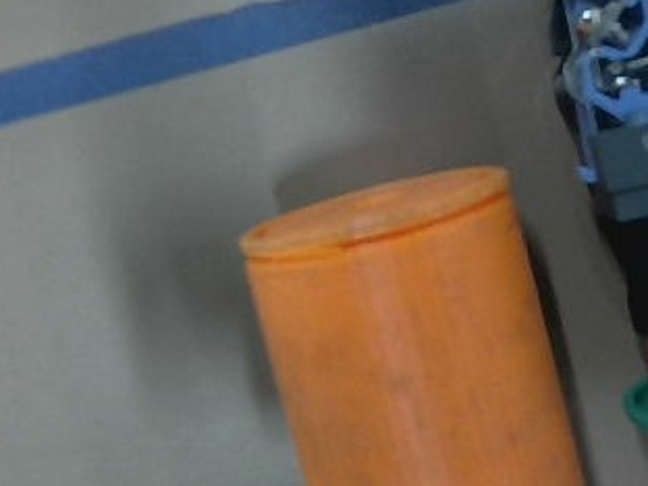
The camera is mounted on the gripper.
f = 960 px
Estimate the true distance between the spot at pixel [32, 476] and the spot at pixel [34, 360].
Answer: Around 0.023 m
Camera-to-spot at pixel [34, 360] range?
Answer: Around 0.194 m
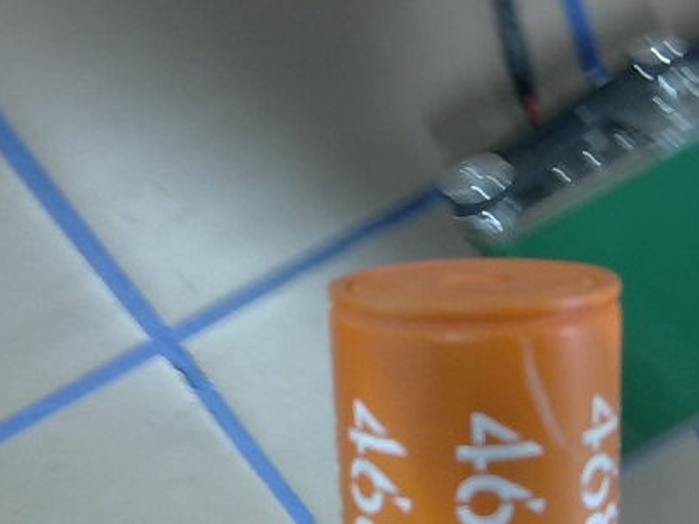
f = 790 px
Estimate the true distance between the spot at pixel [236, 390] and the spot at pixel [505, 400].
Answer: Around 0.315 m
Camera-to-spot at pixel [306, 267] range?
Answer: Around 0.389 m
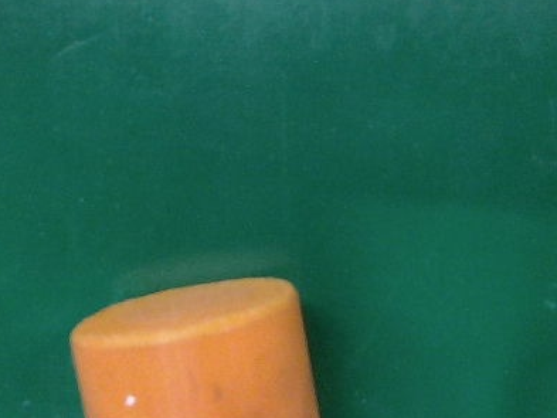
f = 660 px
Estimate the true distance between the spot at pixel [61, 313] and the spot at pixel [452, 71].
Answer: Around 0.104 m
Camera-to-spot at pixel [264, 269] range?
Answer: Around 0.150 m
